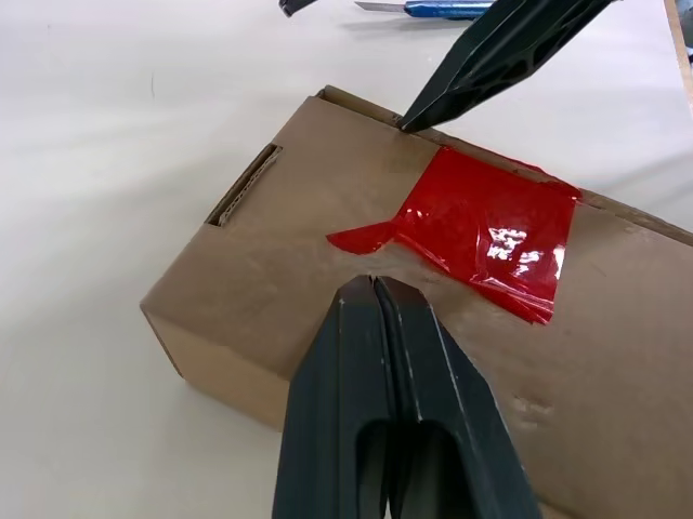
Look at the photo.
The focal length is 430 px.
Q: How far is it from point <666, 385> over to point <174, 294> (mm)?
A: 116 mm
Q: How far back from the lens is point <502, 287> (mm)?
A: 110 mm
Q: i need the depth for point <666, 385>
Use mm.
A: 98 mm
